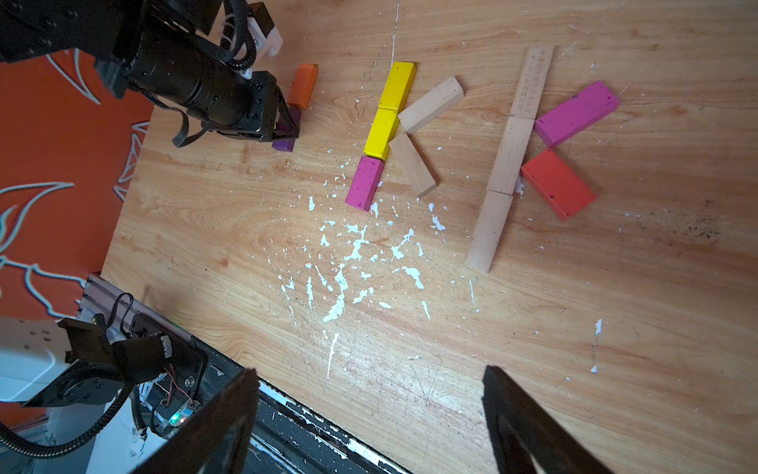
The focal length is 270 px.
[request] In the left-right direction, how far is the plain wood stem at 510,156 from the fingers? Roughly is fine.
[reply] 5 in right.
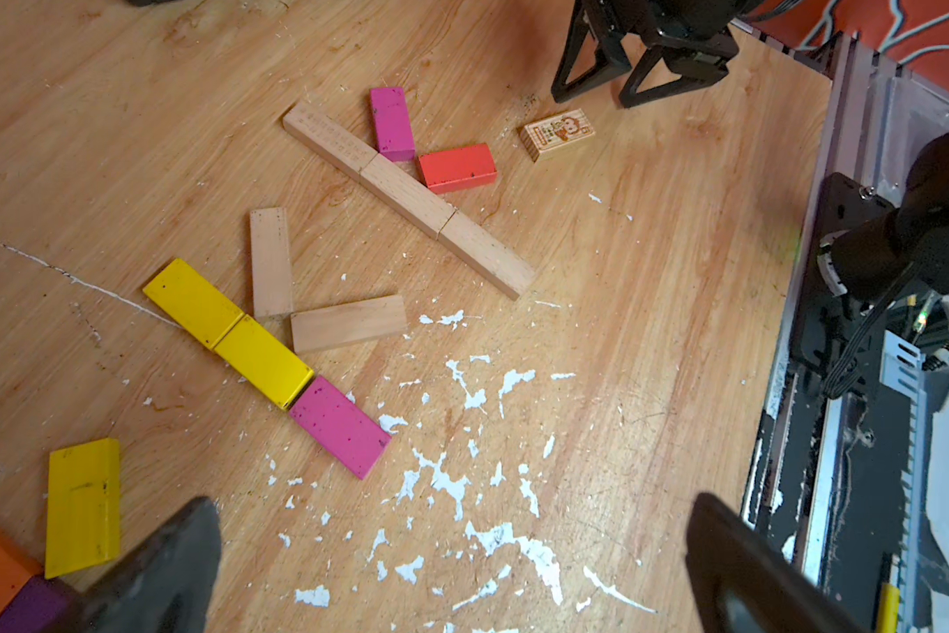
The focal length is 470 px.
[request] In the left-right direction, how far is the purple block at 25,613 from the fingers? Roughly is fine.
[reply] 8 in left.
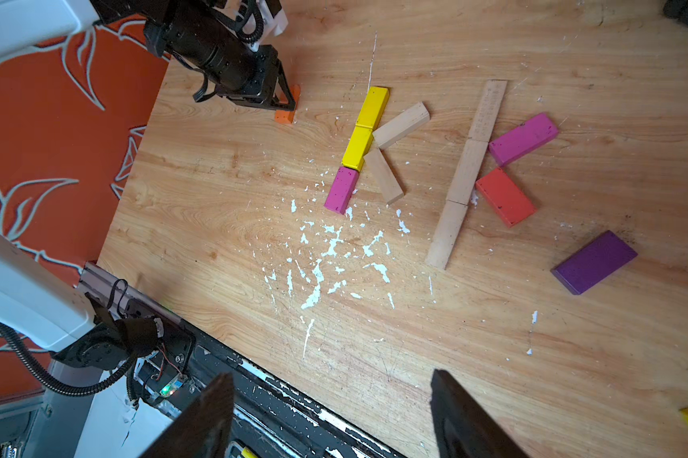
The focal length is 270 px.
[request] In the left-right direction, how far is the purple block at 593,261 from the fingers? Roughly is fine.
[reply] 10 in right.
